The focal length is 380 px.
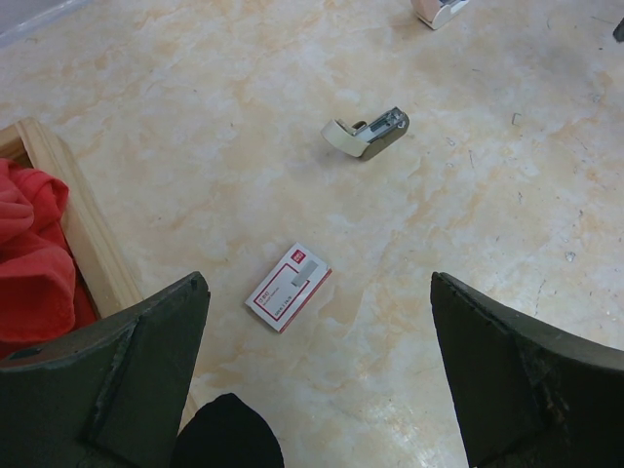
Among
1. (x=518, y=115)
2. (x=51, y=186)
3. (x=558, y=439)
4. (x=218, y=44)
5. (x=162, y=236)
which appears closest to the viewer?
(x=558, y=439)

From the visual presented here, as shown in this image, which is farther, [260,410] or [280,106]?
[280,106]

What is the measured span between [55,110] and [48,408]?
43.8cm

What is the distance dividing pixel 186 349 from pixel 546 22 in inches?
18.98

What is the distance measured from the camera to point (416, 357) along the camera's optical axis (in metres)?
0.306

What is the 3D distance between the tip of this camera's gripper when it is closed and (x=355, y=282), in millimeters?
182

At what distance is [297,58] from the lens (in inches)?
15.93

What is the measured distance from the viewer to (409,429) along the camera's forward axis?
29.0cm

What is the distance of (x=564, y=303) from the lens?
0.313 metres

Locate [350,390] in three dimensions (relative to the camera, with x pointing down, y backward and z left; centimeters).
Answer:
(12.3, -30.0, -2.7)

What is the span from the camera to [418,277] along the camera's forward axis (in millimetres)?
326

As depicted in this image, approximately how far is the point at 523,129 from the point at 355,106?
16.4 cm

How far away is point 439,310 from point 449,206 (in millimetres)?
227

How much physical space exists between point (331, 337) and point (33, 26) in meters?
0.484

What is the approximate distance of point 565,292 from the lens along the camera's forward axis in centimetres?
31.6

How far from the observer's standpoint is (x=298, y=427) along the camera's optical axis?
294 millimetres

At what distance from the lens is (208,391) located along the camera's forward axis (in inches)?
12.00

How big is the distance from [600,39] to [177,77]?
1.464 feet

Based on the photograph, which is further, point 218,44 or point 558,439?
point 218,44

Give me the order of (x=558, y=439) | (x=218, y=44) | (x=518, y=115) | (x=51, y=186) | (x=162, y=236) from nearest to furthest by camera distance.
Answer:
(x=558, y=439) < (x=51, y=186) < (x=162, y=236) < (x=518, y=115) < (x=218, y=44)

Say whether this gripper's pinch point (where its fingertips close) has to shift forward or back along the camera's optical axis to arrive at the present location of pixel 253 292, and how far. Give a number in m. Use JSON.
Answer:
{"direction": "forward", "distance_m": 0.168}

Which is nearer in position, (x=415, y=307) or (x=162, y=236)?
(x=415, y=307)

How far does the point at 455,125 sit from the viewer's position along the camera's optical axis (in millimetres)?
371

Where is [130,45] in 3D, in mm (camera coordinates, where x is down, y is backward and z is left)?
(-212, -421, 209)

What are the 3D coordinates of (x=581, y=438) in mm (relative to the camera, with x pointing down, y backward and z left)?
(35, -65, -46)

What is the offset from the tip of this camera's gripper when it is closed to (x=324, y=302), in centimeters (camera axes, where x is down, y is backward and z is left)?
(3.8, -17.3, -0.5)

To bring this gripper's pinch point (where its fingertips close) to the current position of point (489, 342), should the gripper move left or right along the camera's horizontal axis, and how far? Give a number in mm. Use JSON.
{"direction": "right", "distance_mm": 43}
